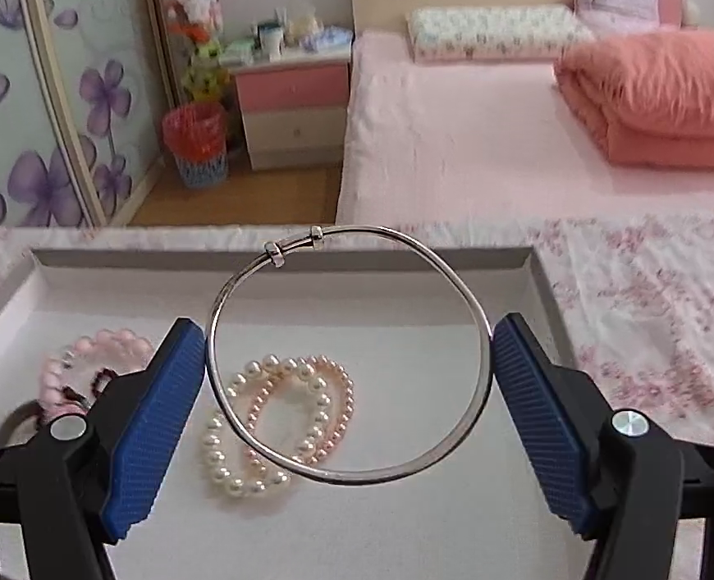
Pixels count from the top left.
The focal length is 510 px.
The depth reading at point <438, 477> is 20.7 cm.
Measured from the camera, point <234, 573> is 17.7 cm away.
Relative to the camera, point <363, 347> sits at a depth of 26.8 cm.
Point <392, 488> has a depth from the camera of 20.4 cm.
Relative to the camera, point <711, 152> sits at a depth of 89.4 cm.
